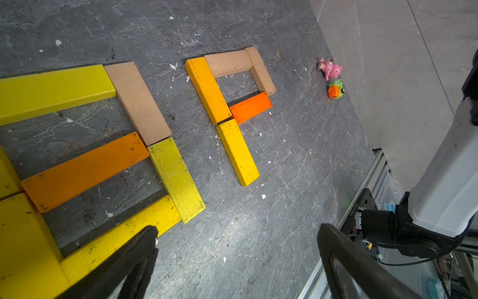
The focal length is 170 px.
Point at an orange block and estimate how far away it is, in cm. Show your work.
Location: (52, 187)
Opposite edges: (79, 156), (93, 186)
Size in the image = √((93 - 79)² + (186 - 156)²) = 33 px
Physical size ≈ 2.8 cm
Depth = focal length · physical size / size in the image = 170 · 2.8 / 33 = 14.4 cm
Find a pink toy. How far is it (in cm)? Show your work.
Location: (331, 69)
Opposite edges: (319, 61), (337, 76)
Size in the image = √((337 - 319)² + (76 - 61)²) = 23 px
Physical size ≈ 6.5 cm
Depth = focal length · physical size / size in the image = 170 · 6.5 / 23 = 48.0 cm
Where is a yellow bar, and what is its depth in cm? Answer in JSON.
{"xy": [43, 92], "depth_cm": 14.5}
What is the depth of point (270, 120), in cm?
31.2
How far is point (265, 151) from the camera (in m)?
0.29
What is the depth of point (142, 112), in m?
0.18
